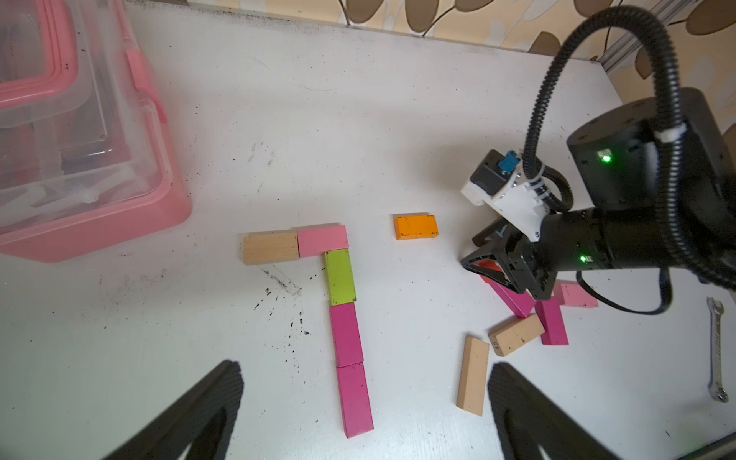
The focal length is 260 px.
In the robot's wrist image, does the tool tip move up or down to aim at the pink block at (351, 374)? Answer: Down
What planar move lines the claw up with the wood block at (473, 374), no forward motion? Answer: 0.125 m to the right and 0.189 m down
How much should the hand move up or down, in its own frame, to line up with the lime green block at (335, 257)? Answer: 0.080 m down
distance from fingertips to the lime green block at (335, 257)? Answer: 0.216 m
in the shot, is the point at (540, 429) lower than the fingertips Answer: Yes
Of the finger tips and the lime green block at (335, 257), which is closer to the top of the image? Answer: The lime green block at (335, 257)
